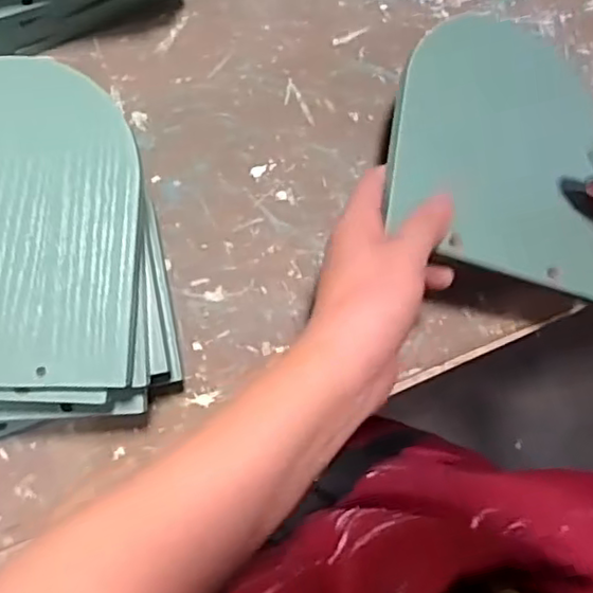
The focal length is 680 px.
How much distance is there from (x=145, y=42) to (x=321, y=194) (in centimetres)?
17.8

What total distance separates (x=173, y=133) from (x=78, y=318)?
0.19 metres

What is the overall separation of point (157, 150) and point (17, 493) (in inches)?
9.62

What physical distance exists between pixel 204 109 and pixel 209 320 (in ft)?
0.51

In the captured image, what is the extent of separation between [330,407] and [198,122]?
261 mm

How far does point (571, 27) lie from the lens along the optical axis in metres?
0.50

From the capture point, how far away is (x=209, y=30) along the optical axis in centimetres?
49.2

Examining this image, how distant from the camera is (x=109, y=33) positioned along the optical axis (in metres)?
0.49

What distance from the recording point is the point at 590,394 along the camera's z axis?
125.7 cm

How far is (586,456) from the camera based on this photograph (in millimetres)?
1311

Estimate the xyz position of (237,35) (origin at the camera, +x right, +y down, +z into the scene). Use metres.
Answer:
(-0.045, -0.200, 0.492)

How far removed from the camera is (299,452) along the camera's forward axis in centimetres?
31.0

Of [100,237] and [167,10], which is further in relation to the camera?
[167,10]

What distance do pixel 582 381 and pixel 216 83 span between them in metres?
1.01

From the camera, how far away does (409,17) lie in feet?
1.64

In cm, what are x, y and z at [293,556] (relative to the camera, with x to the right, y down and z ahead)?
(-0.1, 10.0, 28.5)

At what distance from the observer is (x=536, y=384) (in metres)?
1.34

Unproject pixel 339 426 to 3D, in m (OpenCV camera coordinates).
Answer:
(0.020, 0.057, 0.321)

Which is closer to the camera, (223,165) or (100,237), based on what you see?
(100,237)

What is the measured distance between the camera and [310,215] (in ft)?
1.57
